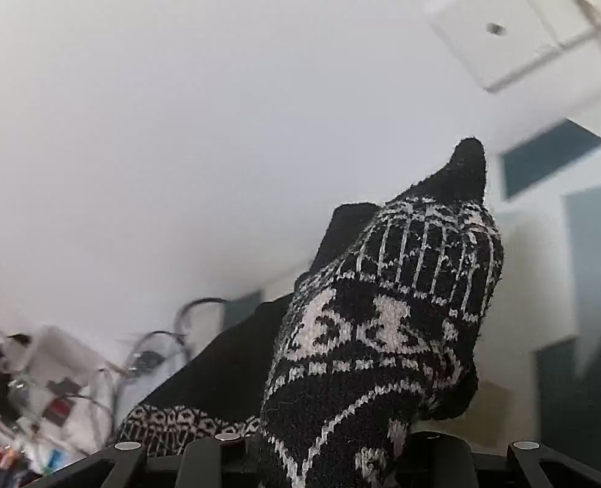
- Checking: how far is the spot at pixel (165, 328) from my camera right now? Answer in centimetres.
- Depth: 79.1 centimetres.
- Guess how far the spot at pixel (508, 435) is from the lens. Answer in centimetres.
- Roughly 23.1 centimetres.
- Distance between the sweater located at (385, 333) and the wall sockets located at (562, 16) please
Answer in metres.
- That's roughly 0.387 metres.
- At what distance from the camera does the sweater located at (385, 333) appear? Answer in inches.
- Its depth is about 3.3 inches.
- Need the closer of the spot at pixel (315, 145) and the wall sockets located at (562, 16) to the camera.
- The wall sockets located at (562, 16) is nearer the lens.
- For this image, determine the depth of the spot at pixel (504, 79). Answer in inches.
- 14.9 inches or so.
